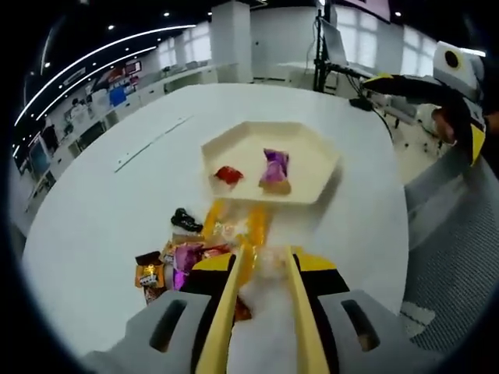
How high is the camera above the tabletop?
The camera is at 172 mm.
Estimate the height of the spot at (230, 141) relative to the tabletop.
It's 17 mm up.
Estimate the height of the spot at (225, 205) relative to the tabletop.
Its height is 23 mm.
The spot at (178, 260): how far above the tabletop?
Its height is 27 mm.
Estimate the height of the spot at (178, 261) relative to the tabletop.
It's 27 mm up.
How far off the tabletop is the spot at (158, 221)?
Its height is 0 mm.
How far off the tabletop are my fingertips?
I'd estimate 48 mm.
